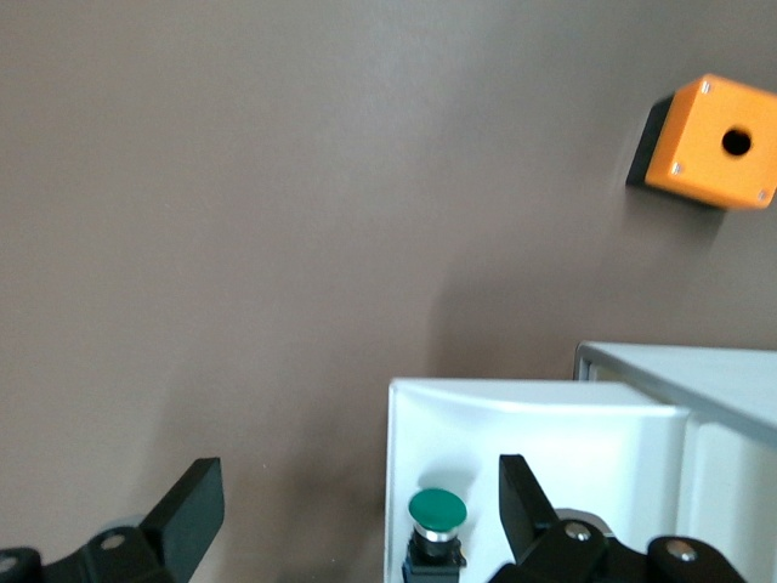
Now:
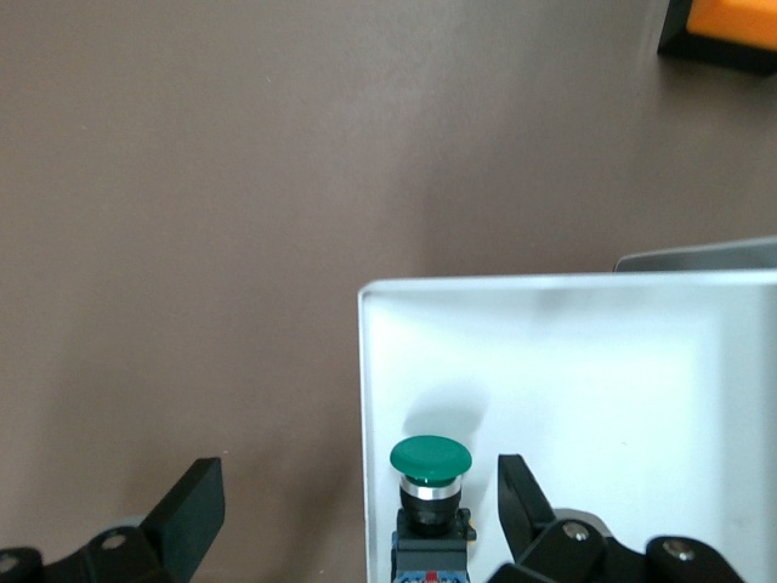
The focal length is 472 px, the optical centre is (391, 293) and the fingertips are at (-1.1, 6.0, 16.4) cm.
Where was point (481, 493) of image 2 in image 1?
[472, 528]
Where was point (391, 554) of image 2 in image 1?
[403, 570]
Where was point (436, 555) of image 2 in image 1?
[437, 577]
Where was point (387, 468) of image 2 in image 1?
[404, 511]
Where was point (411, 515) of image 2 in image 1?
[421, 548]
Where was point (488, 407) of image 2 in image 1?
[480, 471]
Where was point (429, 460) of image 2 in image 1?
[436, 514]
